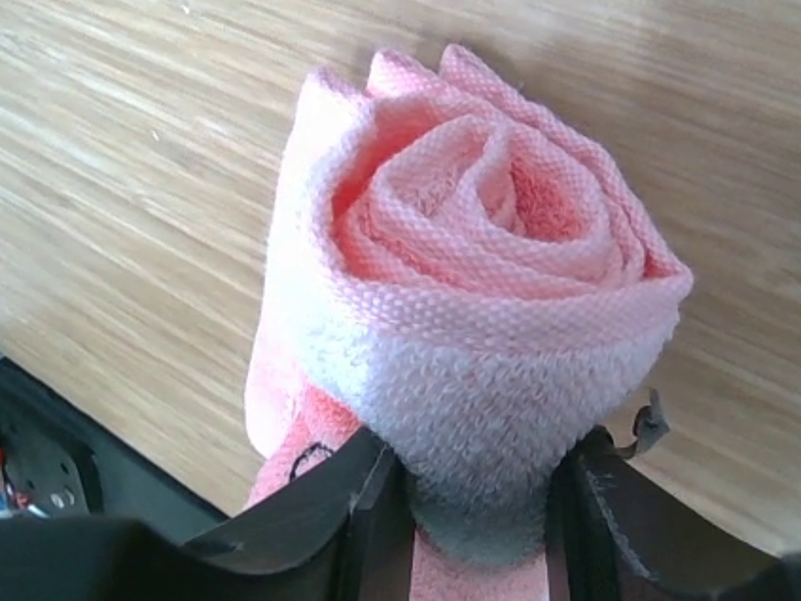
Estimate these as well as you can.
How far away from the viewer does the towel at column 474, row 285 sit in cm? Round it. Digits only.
11
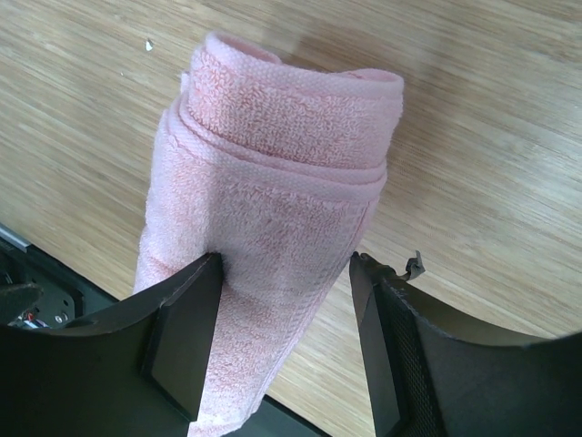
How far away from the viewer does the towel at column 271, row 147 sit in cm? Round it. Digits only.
12
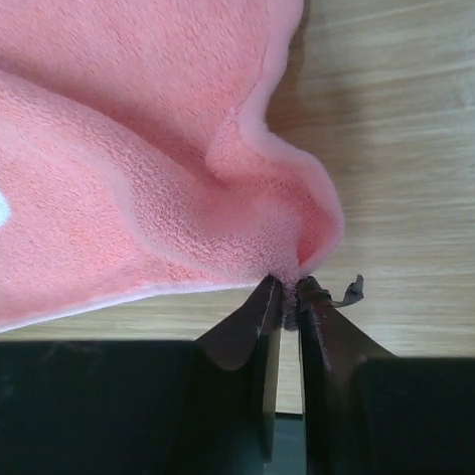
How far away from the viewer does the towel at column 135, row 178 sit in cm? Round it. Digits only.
16
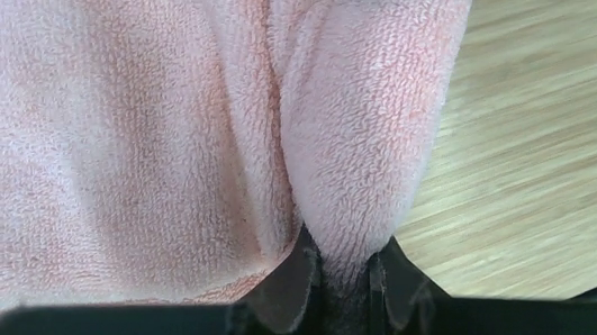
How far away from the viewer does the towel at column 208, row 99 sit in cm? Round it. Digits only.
13
